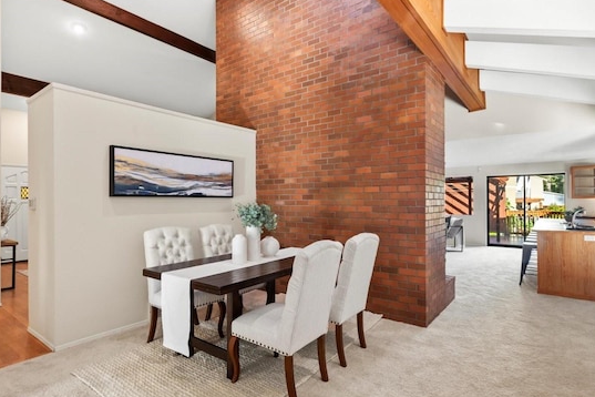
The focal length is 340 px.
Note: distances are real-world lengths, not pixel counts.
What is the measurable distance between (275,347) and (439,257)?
2341mm

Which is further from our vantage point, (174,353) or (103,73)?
(103,73)

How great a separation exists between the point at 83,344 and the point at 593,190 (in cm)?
974

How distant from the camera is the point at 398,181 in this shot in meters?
3.43

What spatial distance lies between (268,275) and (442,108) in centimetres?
263

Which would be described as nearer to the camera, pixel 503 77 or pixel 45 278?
pixel 45 278

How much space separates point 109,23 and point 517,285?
23.1ft

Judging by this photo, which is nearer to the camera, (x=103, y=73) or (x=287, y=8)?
(x=287, y=8)

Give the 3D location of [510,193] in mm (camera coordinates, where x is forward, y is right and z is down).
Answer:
(9355, 5920, -138)

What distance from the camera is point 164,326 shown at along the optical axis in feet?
8.42

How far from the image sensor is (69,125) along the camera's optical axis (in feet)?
9.52

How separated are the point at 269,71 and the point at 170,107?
12.3ft

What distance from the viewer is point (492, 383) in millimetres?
2223

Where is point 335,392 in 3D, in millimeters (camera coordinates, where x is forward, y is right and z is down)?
(2157, 241, 1225)

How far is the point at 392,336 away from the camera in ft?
9.94

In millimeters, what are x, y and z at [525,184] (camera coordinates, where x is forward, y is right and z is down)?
(9045, 6148, -373)

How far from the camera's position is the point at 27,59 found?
552 cm

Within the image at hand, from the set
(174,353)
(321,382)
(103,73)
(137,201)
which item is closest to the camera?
(321,382)

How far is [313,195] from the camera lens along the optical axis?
4086mm

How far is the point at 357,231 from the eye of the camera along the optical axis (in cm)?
373

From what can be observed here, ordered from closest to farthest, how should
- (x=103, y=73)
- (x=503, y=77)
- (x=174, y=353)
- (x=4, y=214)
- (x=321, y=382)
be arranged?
(x=321, y=382)
(x=174, y=353)
(x=503, y=77)
(x=4, y=214)
(x=103, y=73)

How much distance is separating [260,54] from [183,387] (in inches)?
156

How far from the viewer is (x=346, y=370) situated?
7.93 ft
